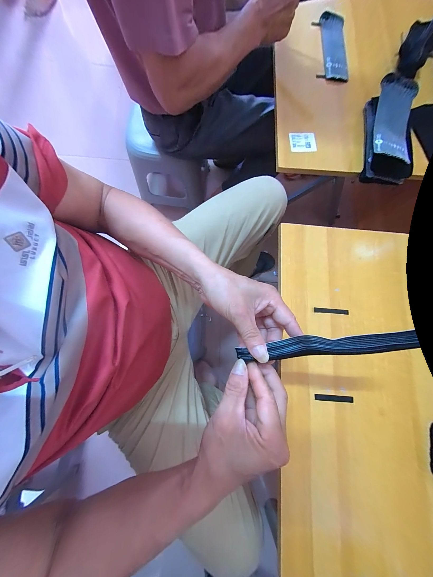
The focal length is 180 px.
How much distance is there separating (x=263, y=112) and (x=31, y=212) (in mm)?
607

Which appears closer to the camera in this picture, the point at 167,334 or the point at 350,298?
the point at 167,334

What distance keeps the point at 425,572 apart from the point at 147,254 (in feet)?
2.166

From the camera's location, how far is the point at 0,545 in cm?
18.3

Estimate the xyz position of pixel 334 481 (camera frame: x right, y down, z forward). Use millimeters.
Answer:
(193, 314, 299)

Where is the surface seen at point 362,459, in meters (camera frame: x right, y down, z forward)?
(0.251, 0.294, 0.316)

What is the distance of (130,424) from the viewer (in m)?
0.346

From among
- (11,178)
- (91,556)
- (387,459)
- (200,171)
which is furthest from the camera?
(200,171)

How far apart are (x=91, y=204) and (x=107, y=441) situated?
828 mm

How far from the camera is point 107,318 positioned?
8.78 inches

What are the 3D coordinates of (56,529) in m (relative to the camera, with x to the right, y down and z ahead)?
(-0.189, 0.285, 0.217)

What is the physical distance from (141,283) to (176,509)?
263mm

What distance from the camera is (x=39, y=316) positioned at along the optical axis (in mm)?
180

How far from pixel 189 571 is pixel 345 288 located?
1.160 metres

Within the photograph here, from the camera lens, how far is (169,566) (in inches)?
27.54

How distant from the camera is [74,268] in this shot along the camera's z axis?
205mm

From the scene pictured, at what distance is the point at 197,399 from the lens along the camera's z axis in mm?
430

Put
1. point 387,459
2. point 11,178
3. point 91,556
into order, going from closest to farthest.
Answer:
point 11,178 → point 91,556 → point 387,459

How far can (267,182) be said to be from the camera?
1.344 feet

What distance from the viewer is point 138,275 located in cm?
30.2

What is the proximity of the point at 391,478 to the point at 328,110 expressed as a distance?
2.736 feet

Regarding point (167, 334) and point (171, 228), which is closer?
point (171, 228)

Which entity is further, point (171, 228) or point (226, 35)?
point (226, 35)
